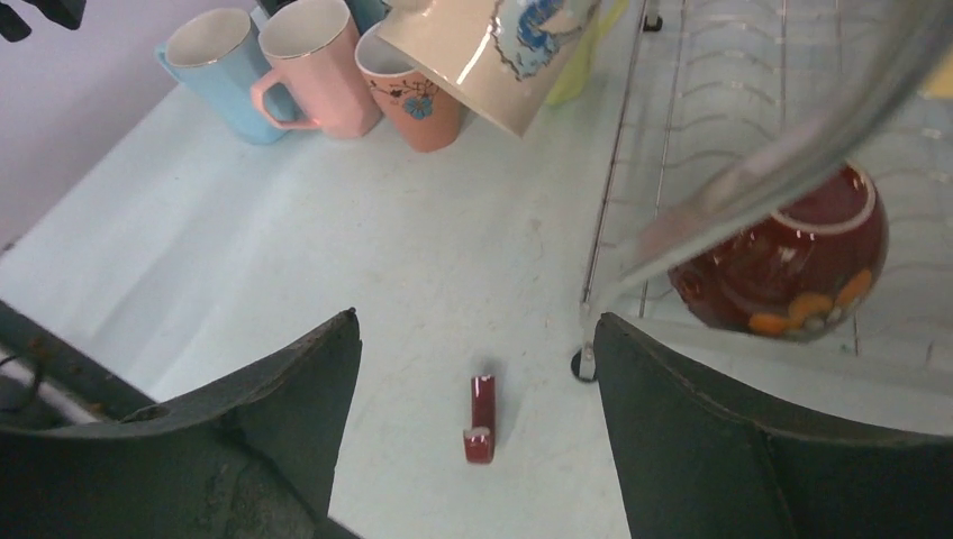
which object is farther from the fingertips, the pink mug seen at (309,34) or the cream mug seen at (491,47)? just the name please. The pink mug.
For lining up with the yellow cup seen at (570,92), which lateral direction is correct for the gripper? Right.
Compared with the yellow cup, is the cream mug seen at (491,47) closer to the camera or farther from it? Closer.
